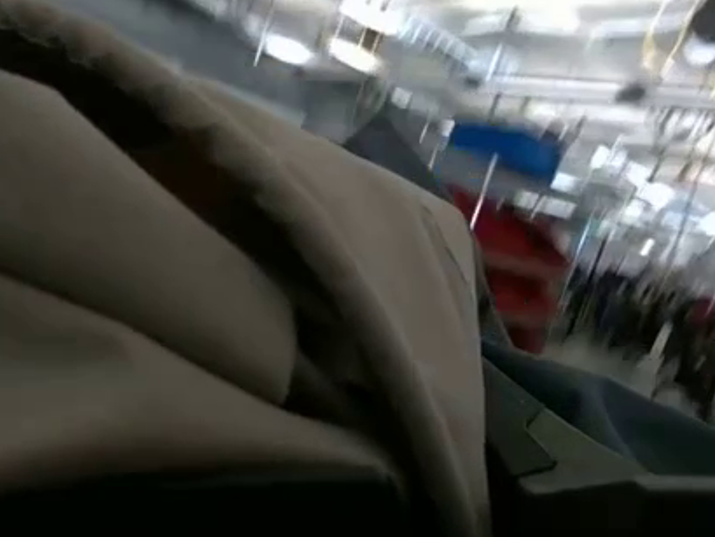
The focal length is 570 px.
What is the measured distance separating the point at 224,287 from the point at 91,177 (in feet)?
0.062

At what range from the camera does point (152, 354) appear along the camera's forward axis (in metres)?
0.061

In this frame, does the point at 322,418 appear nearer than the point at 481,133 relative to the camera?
Yes

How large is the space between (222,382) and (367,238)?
1.07 inches

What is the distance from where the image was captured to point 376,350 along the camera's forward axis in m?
0.068

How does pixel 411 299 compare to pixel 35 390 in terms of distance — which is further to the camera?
pixel 411 299

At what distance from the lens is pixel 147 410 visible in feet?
0.191

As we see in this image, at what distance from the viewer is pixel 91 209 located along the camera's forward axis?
0.200 feet

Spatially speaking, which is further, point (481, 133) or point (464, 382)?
point (481, 133)

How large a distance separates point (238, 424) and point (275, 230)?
0.023 meters

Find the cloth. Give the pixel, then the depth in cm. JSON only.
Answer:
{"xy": [60, 291], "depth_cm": 6.0}

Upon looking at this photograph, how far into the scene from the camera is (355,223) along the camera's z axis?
0.077 metres

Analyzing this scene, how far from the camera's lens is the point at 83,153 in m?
0.062

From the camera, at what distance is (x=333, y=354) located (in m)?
0.071

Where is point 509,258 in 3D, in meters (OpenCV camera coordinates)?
(0.840, -0.058, 3.136)

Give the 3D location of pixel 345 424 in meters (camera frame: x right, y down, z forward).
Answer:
(-0.001, 0.019, 0.068)

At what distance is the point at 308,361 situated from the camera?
7.1 cm

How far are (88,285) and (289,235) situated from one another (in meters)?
0.023
